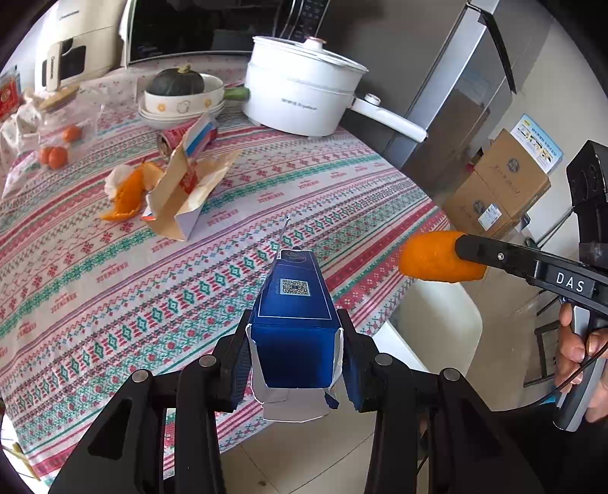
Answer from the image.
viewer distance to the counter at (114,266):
18.4 cm
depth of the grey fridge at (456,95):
37.2 cm
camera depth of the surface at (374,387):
6.6 cm
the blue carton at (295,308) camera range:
10.6 cm
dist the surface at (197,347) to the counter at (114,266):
12.1 cm
